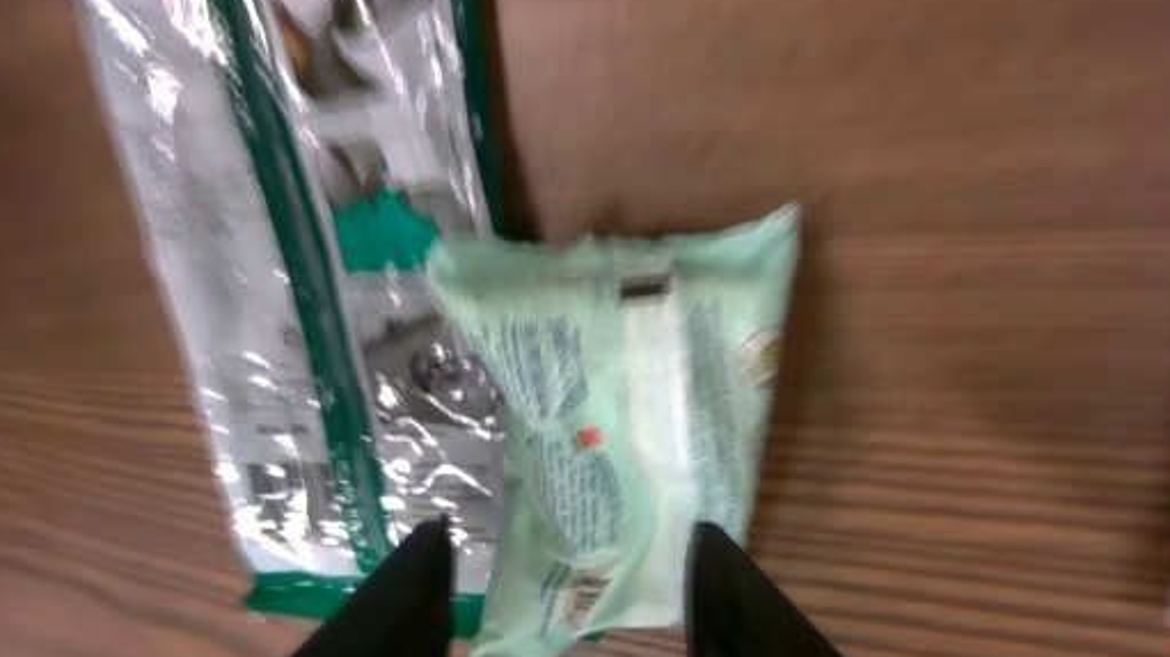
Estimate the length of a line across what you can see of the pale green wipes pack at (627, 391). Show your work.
Physical size ~ 9.3 cm
Opposite edges: (613, 242), (650, 624)
Apparent size = sqrt((650 - 613)**2 + (624 - 242)**2) = 384 px
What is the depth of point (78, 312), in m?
0.285
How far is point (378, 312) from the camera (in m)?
0.211
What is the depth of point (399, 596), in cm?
7.1
